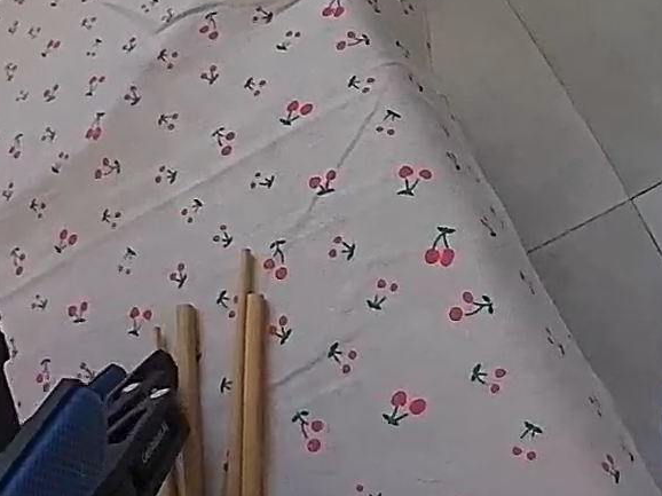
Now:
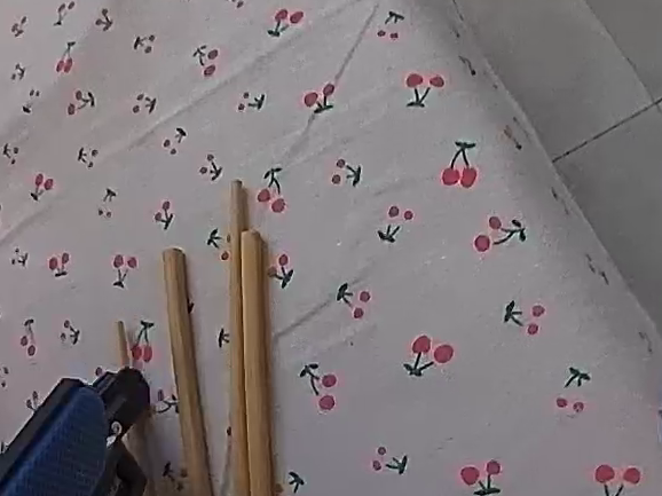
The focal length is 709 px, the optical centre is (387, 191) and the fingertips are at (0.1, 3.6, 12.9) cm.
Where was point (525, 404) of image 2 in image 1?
[485, 452]
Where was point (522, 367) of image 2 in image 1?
[485, 420]
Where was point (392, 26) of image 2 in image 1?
[389, 123]
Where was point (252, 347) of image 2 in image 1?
[251, 394]
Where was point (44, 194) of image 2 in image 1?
[67, 247]
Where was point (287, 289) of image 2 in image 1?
[285, 345]
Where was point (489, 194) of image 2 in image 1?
[464, 272]
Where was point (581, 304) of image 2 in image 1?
[538, 369]
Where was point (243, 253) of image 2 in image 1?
[248, 313]
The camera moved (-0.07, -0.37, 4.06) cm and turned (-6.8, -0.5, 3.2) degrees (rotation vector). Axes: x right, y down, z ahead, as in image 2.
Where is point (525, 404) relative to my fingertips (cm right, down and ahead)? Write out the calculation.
Match in image 1: (485, 452)
Lens distortion: too large to triangulate
Depth by eye ≈ 21.4 cm
Right of the camera ≈ 4.4 cm
Down from the camera ≈ 6.8 cm
Offset = (right, down, depth) − fingertips = (4.4, 6.8, 21.4) − (0.1, 3.6, 12.9) = (4.3, 3.2, 8.5) cm
Between the fingers? no
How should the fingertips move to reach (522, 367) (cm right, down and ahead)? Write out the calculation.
Match in image 1: (485, 420)
Lens distortion: too large to triangulate
Depth by eye ≈ 21.8 cm
Right of the camera ≈ 4.3 cm
Down from the camera ≈ 5.6 cm
Offset = (right, down, depth) − fingertips = (4.3, 5.6, 21.8) − (0.1, 3.6, 12.9) = (4.2, 2.0, 8.9) cm
Between the fingers? no
